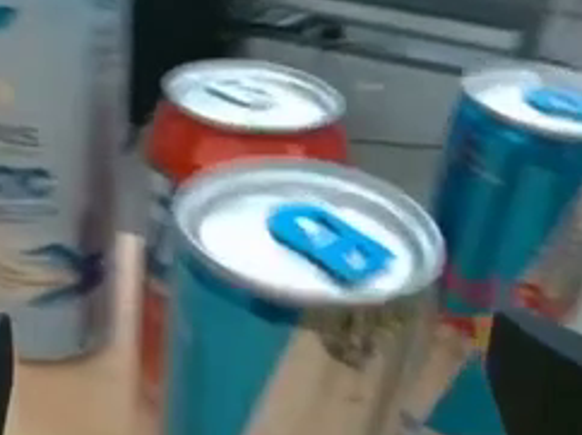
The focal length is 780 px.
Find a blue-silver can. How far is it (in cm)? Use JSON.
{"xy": [292, 368], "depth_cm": 14.6}
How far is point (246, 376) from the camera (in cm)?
15.0
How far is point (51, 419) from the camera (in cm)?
28.5
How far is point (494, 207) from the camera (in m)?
0.23
